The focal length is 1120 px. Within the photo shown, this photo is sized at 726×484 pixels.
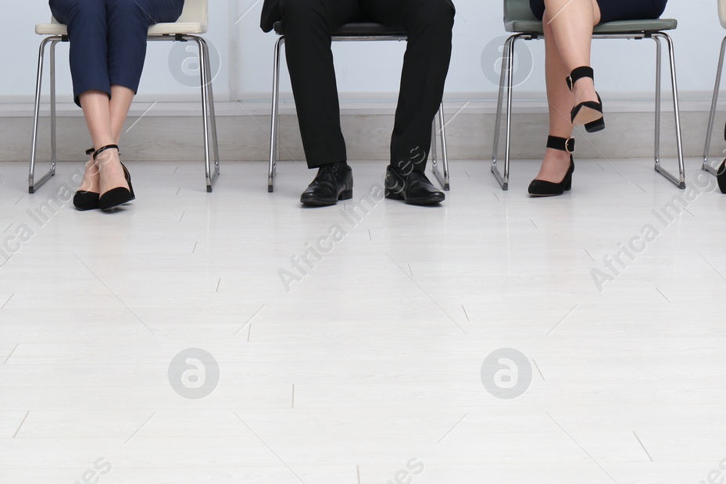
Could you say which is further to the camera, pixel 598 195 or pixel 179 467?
pixel 598 195

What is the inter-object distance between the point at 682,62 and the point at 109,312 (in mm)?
2771

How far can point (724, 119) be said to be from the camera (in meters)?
3.93

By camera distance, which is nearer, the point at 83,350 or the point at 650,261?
the point at 83,350

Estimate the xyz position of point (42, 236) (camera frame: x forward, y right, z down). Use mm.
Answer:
(2524, -724, -13)

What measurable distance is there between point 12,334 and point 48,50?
8.19ft

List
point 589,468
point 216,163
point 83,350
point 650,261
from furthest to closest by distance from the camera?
point 216,163, point 650,261, point 83,350, point 589,468

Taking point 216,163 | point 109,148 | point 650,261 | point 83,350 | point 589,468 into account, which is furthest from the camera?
point 216,163

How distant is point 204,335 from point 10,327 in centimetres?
32

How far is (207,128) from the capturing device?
3301mm

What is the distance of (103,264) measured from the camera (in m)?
2.25

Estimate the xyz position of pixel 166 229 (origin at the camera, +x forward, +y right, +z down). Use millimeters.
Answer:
(2610, -460, -28)

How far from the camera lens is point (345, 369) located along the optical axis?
159cm

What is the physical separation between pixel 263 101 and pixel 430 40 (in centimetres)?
112

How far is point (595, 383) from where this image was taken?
1.52 meters

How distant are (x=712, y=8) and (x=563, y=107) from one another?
48.1 inches

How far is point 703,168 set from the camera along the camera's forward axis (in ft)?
11.5

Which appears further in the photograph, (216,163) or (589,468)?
(216,163)

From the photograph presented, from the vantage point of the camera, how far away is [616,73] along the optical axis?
4.01 meters

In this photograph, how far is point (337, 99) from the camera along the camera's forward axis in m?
2.95

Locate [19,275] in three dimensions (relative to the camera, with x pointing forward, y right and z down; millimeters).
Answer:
(2147, -659, 64)

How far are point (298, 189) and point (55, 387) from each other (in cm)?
175

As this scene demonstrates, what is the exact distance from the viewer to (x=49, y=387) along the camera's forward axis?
1507 millimetres
